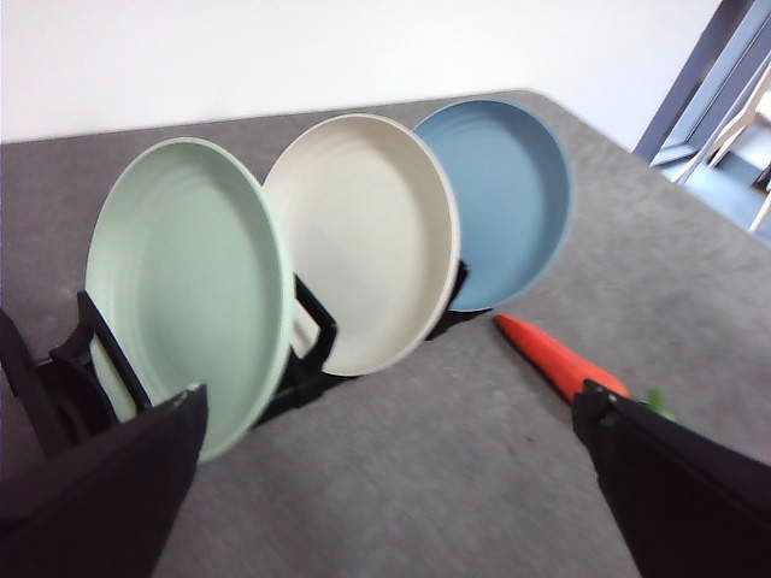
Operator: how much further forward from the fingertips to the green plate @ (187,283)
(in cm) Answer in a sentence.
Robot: The axial distance from the jaws to the green plate @ (187,283) is 24 cm.
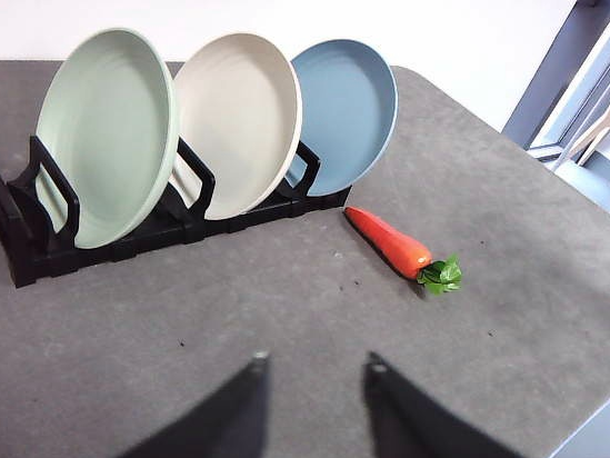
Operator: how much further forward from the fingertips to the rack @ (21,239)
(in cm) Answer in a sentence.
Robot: The axial distance from the jaws to the rack @ (21,239) is 28 cm.
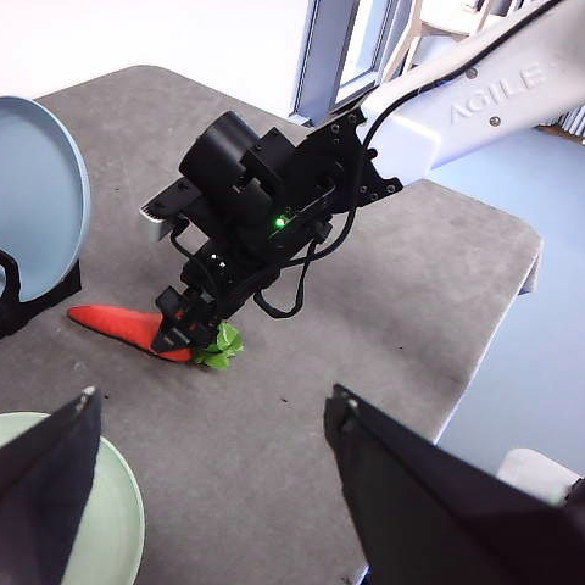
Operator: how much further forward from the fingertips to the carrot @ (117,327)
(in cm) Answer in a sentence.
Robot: The axial distance from the jaws to the carrot @ (117,327) is 38 cm.
